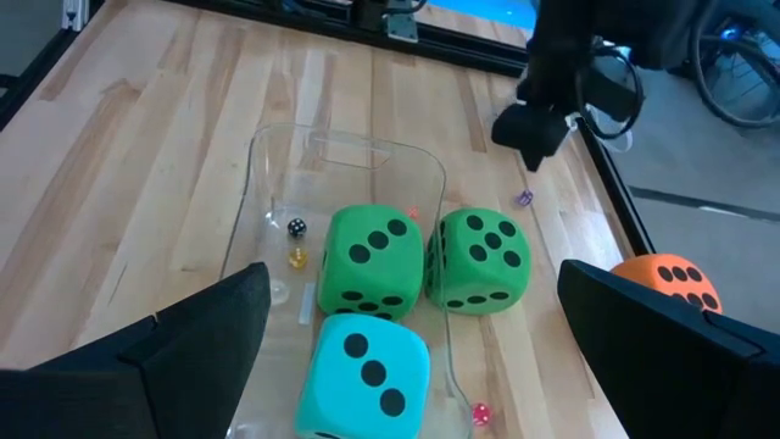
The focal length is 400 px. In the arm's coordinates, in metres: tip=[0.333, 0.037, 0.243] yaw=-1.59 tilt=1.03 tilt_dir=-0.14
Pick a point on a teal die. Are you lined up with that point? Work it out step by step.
Teal die: pixel (363, 394)
Where the gripper would land, going straight down: (349, 418)
Gap right in the image ≈ 0.008 m
Gap up in the image ≈ 0.015 m
Image right, in the arm's axes = (cos(yaw), sin(yaw)) = (cos(-1.59), sin(-1.59)) = (-0.019, -1.000)
Image up, in the arm's axes = (-sin(yaw), cos(yaw)) = (1.000, -0.019)
Move = gap right × image right + gap up × image up = 0.008 × (-0.019, -1.000) + 0.015 × (1.000, -0.019) = (0.015, -0.008) m
New position = tip + move = (0.333, 0.037) + (0.015, -0.008) = (0.348, 0.029) m
Length of the move = √(0.015² + (-0.008)²) = 0.017 m
Lined up (within 0.02 m)? 0.017 < 0.02, so yes
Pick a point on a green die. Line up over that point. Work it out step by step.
Green die: pixel (372, 260)
Where the gripper would land, going straight down: (349, 418)
Gap right in the image ≈ 0.011 m
Gap up in the image ≈ 0.113 m
Image right, in the arm's axes = (cos(yaw), sin(yaw)) = (cos(-1.59), sin(-1.59)) = (-0.019, -1.000)
Image up, in the arm's axes = (-sin(yaw), cos(yaw)) = (1.000, -0.019)
Move = gap right × image right + gap up × image up = 0.011 × (-0.019, -1.000) + 0.113 × (1.000, -0.019) = (0.113, -0.013) m
New position = tip + move = (0.333, 0.037) + (0.113, -0.013) = (0.446, 0.024) m
Length of the move = √(0.113² + (-0.013)²) = 0.114 m
Lined up before moving (within 0.02 m)? 0.114 ≥ 0.02, so no
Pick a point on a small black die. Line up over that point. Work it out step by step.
Small black die: pixel (296, 227)
Where the gripper would land, going straight down: (349, 418)
Gap right in the image ≈ -0.055 m
Gap up in the image ≈ 0.180 m
Image right, in the arm's axes = (cos(yaw), sin(yaw)) = (cos(-1.59), sin(-1.59)) = (-0.019, -1.000)
Image up, in the arm's axes = (-sin(yaw), cos(yaw)) = (1.000, -0.019)
Move = gap right × image right + gap up × image up = -0.055 × (-0.019, -1.000) + 0.180 × (1.000, -0.019) = (0.181, 0.052) m
New position = tip + move = (0.333, 0.037) + (0.181, 0.052) = (0.514, 0.089) m
Length of the move = √(0.181² + 0.052²) = 0.188 m
Lined up before moving (within 0.02 m)? 0.188 ≥ 0.02, so no
